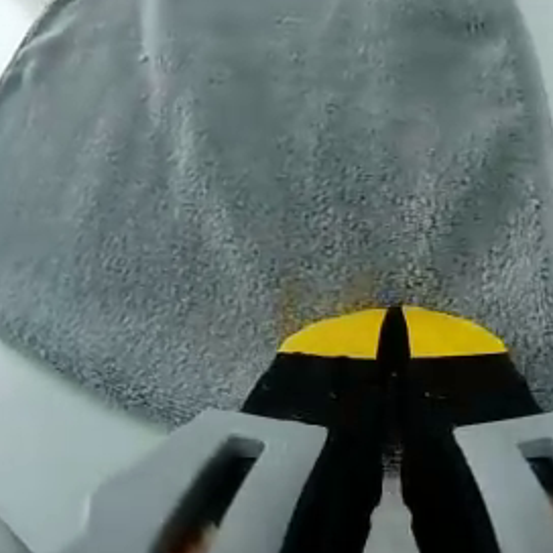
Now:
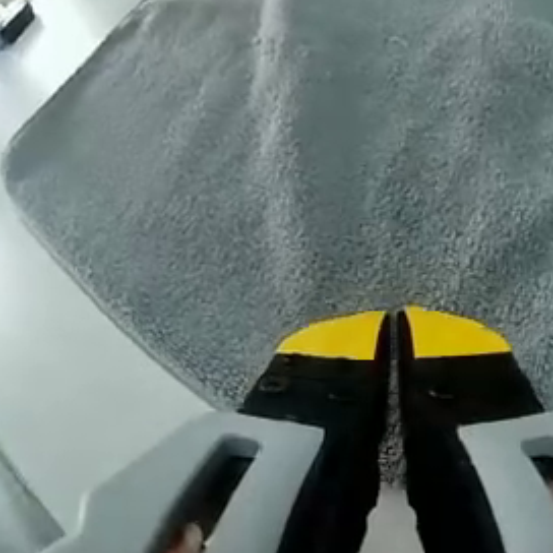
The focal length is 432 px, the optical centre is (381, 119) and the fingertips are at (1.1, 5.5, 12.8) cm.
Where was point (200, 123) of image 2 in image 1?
[107, 157]
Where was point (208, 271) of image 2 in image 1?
[164, 313]
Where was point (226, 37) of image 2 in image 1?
[111, 62]
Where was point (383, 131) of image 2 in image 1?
[302, 114]
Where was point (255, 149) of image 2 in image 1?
[172, 168]
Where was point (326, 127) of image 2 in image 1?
[241, 125]
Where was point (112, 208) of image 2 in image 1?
[44, 275]
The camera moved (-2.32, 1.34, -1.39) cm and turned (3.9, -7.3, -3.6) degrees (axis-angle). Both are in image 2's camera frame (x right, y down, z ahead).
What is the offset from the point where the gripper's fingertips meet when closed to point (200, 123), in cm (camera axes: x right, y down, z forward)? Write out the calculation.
Match in image 1: (107, 157)
Lens distortion: too large to triangulate
Estimated depth ≈ 20.8 cm
Right of the camera ≈ -9.3 cm
Down from the camera ≈ 0.2 cm
From the fingertips = (right, down, depth) - fingertips = (-9.3, 0.2, 20.8) - (1.1, 5.5, 12.8) = (-10.4, -5.3, 8.0) cm
Would closing now pinch that exact spot? no
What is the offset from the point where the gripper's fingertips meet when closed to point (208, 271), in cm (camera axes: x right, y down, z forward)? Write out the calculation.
Match in image 1: (164, 313)
Lens distortion: too large to triangulate
Estimated depth ≈ 15.6 cm
Right of the camera ≈ -7.0 cm
Down from the camera ≈ 6.1 cm
From the fingertips = (right, down, depth) - fingertips = (-7.0, 6.1, 15.6) - (1.1, 5.5, 12.8) = (-8.1, 0.6, 2.8) cm
Would closing now pinch that exact spot? no
